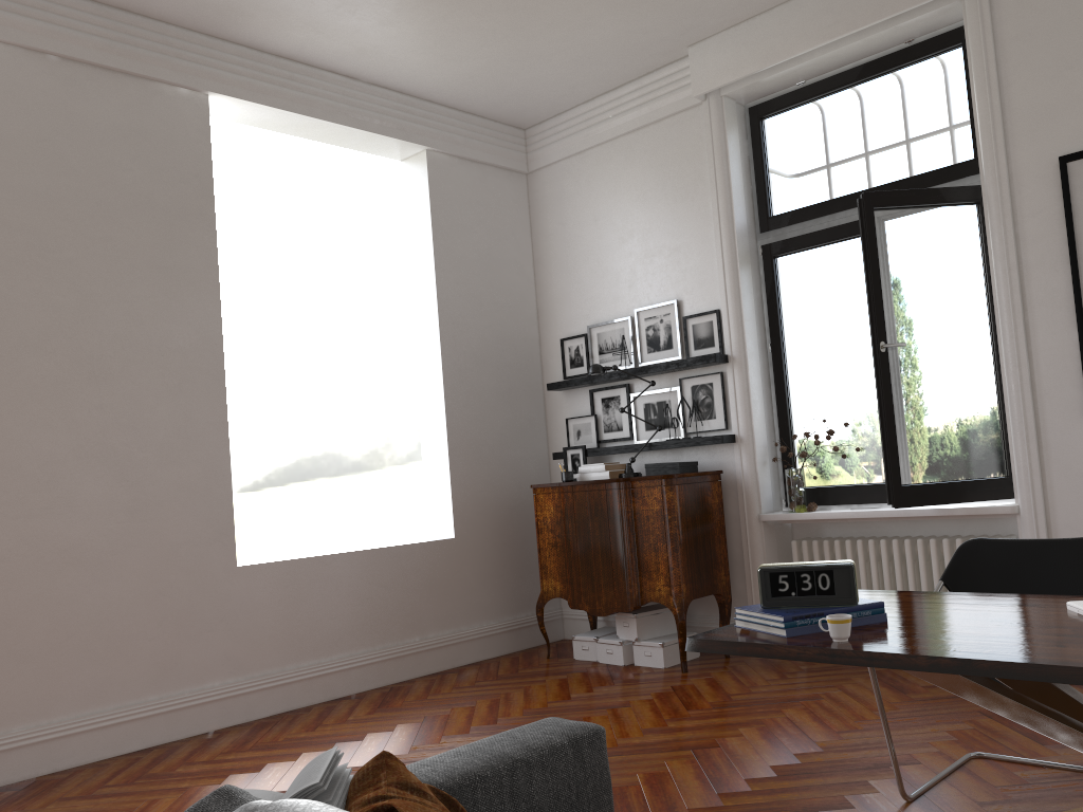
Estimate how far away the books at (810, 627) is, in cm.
276.5
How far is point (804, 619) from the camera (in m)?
2.742
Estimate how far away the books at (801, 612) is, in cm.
275.2
